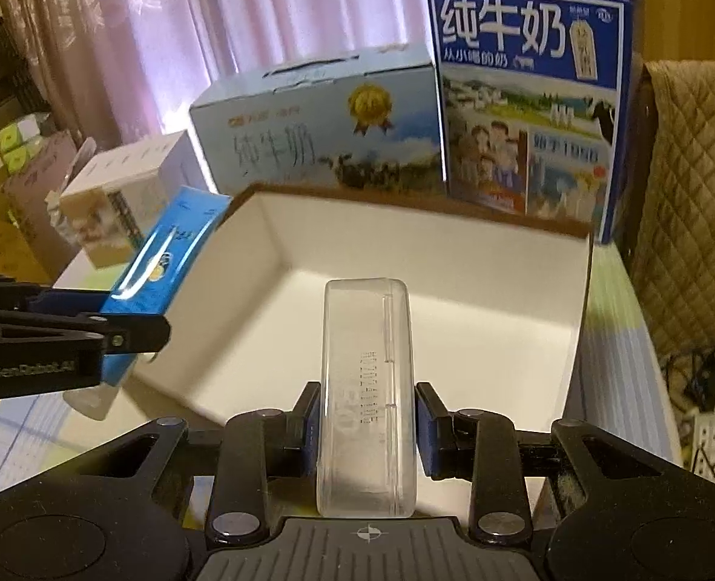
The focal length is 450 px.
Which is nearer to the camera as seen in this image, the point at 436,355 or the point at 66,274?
the point at 436,355

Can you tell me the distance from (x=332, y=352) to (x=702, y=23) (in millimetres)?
619

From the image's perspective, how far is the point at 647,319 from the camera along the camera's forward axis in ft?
1.946

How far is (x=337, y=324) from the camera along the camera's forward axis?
138 mm

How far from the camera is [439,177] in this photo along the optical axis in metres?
0.506

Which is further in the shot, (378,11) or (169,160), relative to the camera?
(378,11)

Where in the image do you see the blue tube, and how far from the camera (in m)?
(170, 254), 0.216 m

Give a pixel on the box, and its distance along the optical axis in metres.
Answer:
[491, 278], 0.398 metres

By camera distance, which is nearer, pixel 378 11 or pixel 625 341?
pixel 625 341

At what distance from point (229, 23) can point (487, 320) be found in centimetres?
131.3

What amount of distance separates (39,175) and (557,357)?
4.479 ft

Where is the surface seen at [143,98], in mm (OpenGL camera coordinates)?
(-808, 715, -1455)

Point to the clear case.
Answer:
[367,399]

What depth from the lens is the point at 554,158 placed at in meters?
0.444

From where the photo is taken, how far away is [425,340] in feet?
1.368

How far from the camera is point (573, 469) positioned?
0.227 ft

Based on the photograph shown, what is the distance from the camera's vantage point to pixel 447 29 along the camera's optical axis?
0.430 metres

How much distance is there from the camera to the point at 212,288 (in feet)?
1.440

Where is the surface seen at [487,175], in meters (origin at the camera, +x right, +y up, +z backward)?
(0.158, 0.140, -0.523)

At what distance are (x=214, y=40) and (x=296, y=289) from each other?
1177 mm
